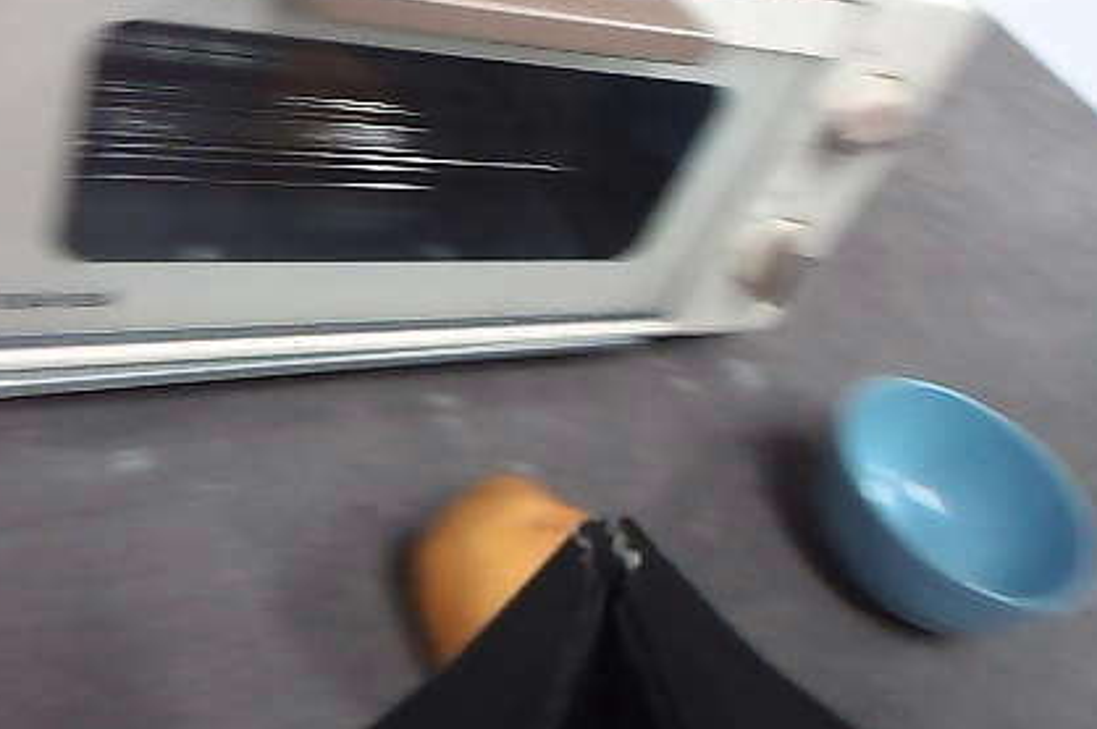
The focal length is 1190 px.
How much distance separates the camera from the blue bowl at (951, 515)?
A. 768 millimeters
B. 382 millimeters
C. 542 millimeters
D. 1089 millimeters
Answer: C. 542 millimeters
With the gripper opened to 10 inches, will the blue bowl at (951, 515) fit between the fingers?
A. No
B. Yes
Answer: B. Yes
